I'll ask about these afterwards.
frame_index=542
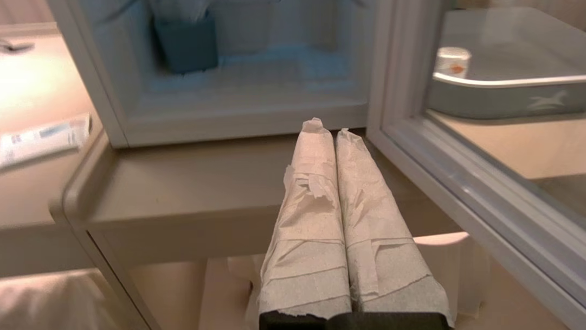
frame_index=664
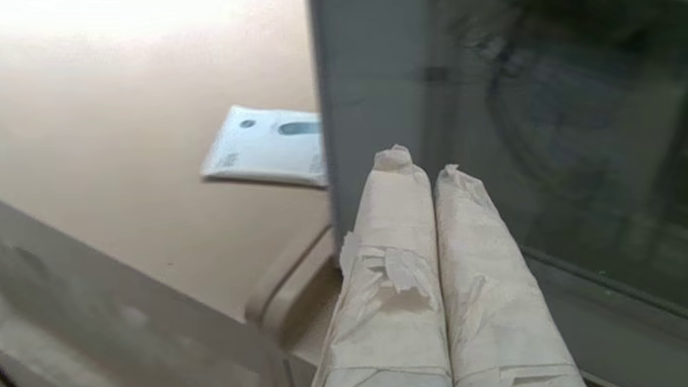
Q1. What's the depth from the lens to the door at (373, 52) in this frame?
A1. ~31.3 cm

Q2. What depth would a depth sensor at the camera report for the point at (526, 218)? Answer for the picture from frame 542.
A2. ~27.7 cm

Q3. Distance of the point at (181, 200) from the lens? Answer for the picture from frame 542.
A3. ~41.9 cm

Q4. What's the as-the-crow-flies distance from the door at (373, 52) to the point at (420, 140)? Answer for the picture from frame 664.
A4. ~5.1 cm

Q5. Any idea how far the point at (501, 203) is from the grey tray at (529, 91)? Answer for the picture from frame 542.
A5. ~28.8 cm

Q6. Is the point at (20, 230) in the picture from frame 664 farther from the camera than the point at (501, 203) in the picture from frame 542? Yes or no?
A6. yes

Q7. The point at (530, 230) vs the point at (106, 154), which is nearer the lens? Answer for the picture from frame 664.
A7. the point at (530, 230)

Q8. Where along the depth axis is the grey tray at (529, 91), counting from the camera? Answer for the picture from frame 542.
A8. ~49.0 cm

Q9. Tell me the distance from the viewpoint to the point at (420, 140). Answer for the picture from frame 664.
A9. ~33.2 cm

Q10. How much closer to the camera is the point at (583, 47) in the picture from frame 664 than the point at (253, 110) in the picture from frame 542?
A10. 21.3 cm

